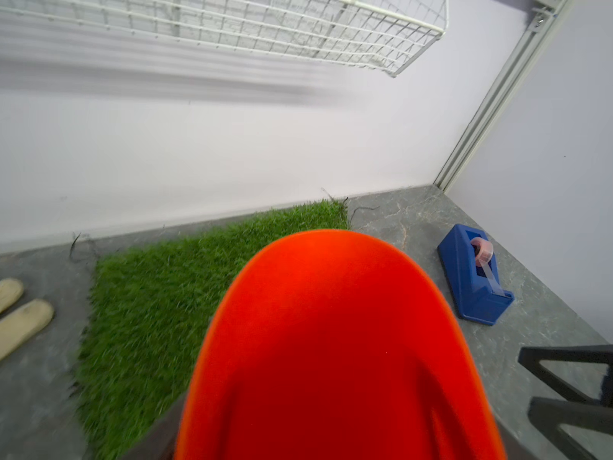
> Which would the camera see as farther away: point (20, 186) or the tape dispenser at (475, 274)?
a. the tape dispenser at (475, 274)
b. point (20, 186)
a
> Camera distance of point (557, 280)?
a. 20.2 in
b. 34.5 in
a
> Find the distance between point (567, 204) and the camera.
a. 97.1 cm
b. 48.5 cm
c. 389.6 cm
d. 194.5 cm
b
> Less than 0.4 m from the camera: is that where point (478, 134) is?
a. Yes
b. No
b
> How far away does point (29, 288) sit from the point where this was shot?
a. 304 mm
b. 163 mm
a
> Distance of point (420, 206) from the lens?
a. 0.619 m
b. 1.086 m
a
